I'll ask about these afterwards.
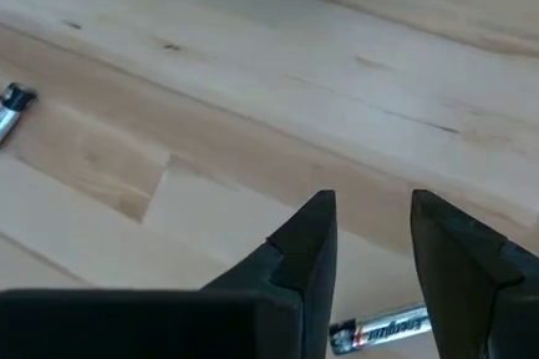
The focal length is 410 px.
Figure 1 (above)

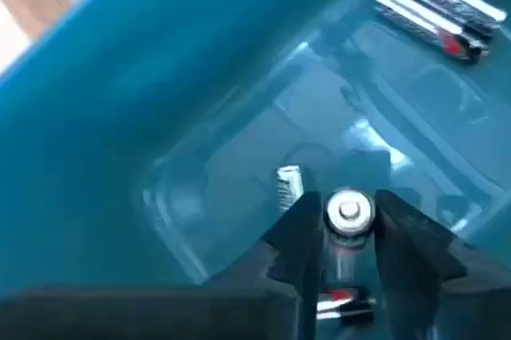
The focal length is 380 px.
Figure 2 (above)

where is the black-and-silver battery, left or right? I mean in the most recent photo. right
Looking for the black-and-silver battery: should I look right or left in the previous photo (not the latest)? left
